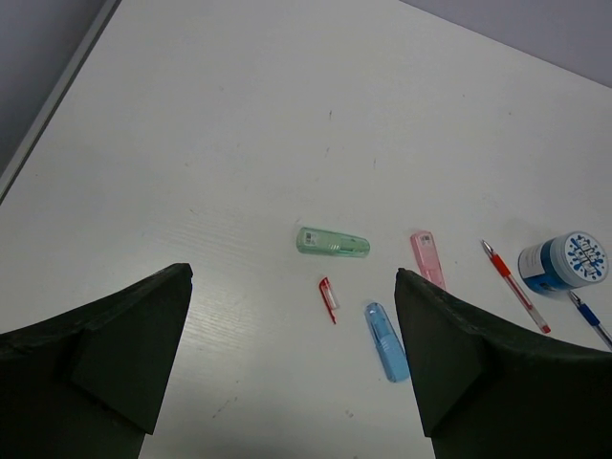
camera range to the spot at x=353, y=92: 51 centimetres
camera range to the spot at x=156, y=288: 12 centimetres
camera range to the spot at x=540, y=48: 62 centimetres
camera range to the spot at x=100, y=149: 40 centimetres
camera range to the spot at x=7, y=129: 42 centimetres
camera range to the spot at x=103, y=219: 38 centimetres
